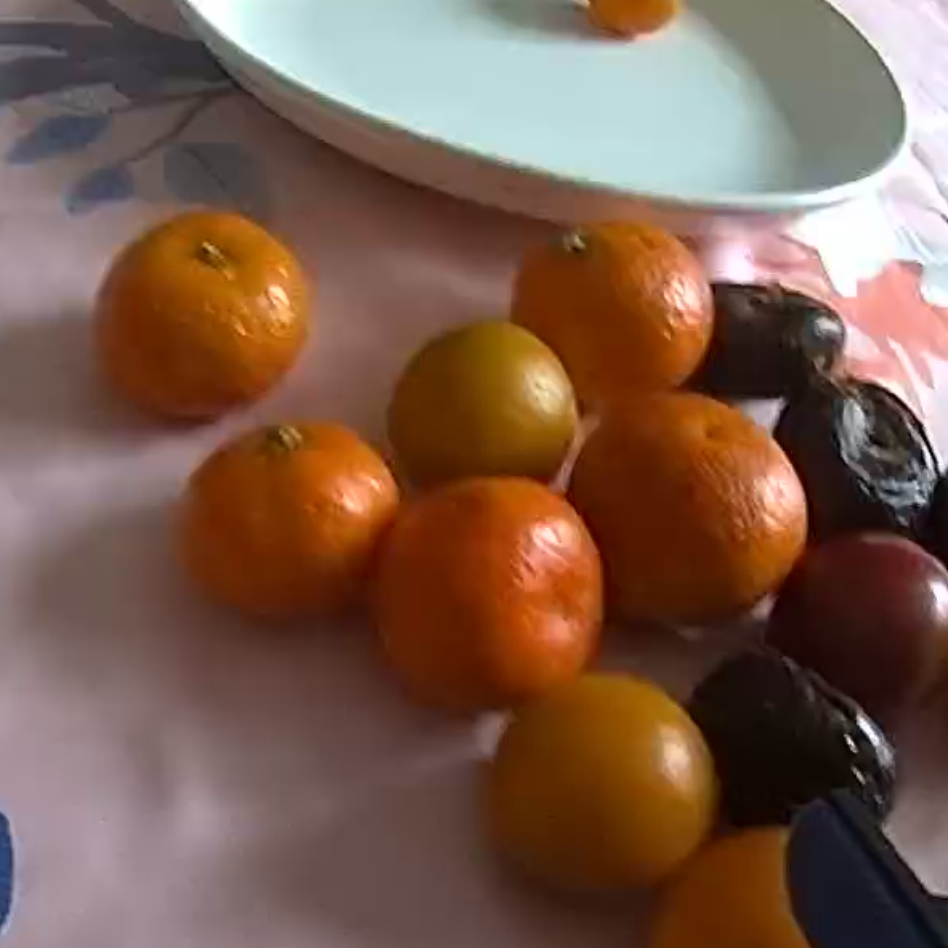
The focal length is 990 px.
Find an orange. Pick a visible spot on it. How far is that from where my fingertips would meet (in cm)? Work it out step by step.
Where the fingertips would meet: pixel (394, 776), depth: about 13.1 cm
Orange: pixel (488, 576), depth: about 15.4 cm
Forward = object depth - fingertip depth = 15.4 - 13.1 = 2.3 cm
Right of the fingertips: about 1.5 cm
Down from the fingertips: about -2.6 cm
Straight-line distance = sqrt(forward^2 + right^2 + down^2) = sqrt(2.3^2 + 1.5^2 + (-2.6)^2) = 3.8 cm
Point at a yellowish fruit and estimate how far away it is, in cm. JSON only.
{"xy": [603, 778], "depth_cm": 13.9}
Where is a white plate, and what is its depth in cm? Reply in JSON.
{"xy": [390, 4], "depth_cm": 32.0}
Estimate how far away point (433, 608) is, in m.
0.154
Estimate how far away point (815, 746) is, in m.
0.142
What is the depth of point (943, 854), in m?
0.164
